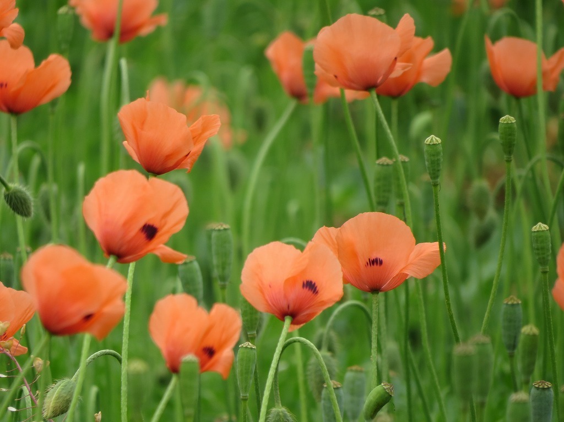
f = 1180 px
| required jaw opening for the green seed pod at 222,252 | 10 mm |
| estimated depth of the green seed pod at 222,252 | 555 mm |
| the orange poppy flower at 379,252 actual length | 53 mm |
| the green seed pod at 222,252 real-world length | 30 mm |
